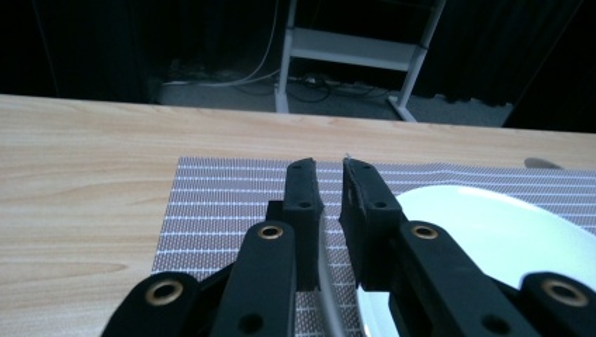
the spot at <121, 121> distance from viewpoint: 26 cm
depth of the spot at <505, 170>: 30 cm
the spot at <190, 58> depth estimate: 174 cm
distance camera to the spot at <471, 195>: 23 cm
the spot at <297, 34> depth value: 151 cm
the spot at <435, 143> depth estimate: 32 cm
